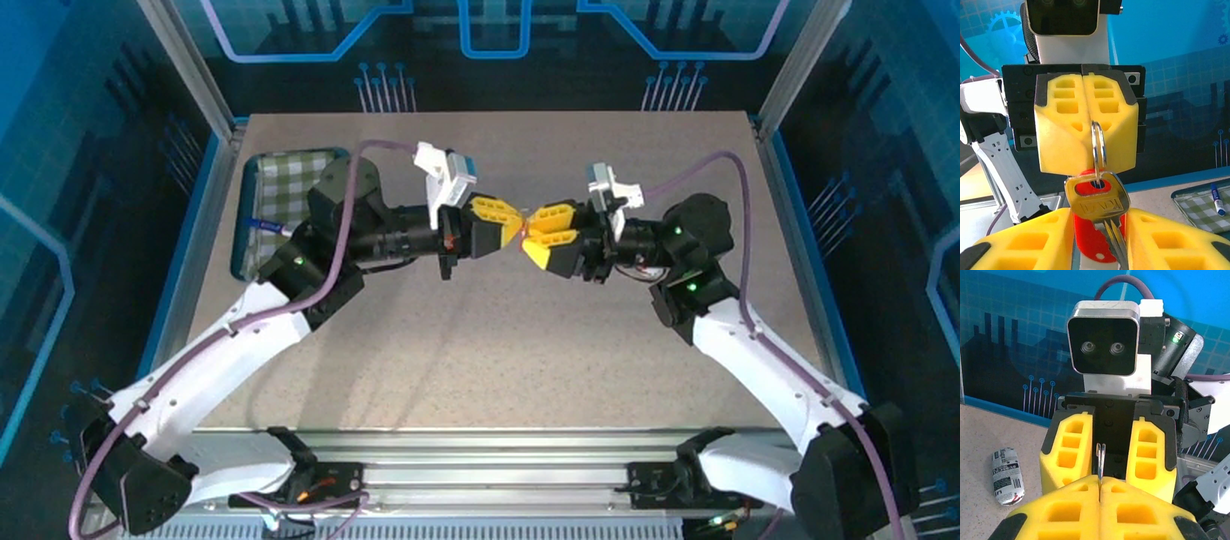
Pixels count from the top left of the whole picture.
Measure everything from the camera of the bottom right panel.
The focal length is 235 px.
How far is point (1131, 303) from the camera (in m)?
0.138
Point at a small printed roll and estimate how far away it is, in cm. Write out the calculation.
Pixel: (1007, 476)
Opposite edges: (992, 479), (1021, 474)
Size in pixels = √((1021 - 992)² + (479 - 474)²) = 29 px
Actual size ≈ 6.3 cm
Depth = focal length · actual size / size in pixels = 235 · 6.3 / 29 = 51.1 cm
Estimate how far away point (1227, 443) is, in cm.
72.3
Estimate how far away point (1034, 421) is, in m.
0.802
